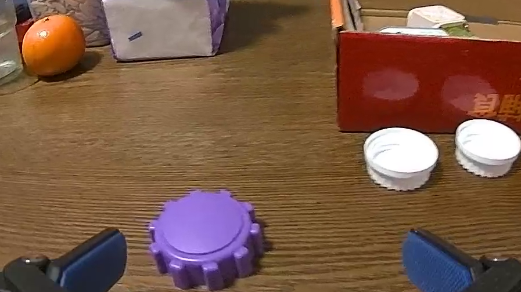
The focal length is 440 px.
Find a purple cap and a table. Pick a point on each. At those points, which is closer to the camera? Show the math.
Purple cap: pixel (205, 247), depth ≈ 18.3 cm
Table: pixel (94, 144), depth ≈ 28.7 cm
Depths: 18.3 < 28.7
Closer to the camera: purple cap
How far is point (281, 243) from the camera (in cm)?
20.6
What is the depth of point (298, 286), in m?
0.18
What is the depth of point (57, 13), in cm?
41.5
